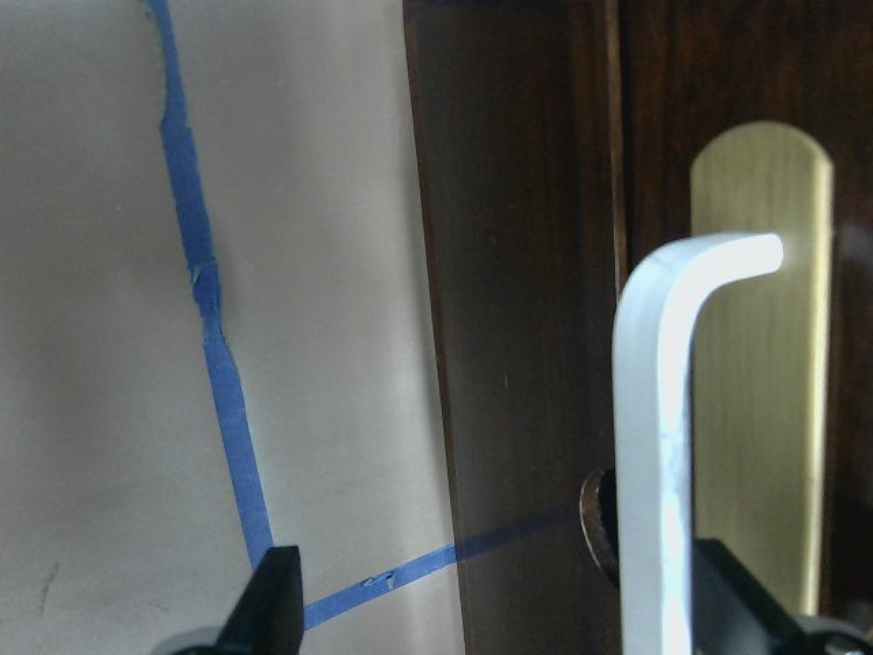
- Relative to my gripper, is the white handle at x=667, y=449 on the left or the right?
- That's right.
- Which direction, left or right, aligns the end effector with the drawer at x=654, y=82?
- I'd say right.
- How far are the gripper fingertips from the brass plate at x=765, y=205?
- approx 10.4 centimeters
